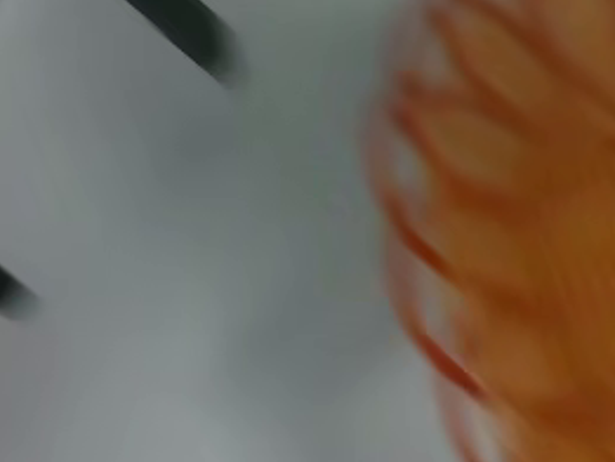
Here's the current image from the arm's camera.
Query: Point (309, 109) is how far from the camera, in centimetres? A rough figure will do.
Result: Depth: 37 cm.
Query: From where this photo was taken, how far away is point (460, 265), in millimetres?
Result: It's about 301 mm away.
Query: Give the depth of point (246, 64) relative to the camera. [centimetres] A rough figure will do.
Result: Depth: 39 cm.
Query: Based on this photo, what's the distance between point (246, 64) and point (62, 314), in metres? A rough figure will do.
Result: The distance is about 0.08 m.
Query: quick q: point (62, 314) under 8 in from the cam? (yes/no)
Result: no
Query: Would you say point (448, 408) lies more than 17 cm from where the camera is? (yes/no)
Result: yes
